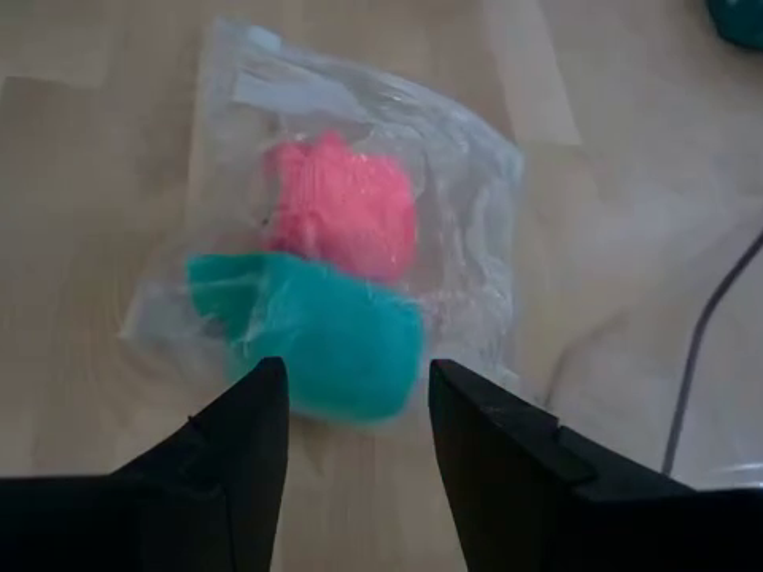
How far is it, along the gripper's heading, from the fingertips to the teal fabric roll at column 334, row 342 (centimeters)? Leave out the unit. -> 4.4
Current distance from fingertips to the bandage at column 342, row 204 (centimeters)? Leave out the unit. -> 8.9
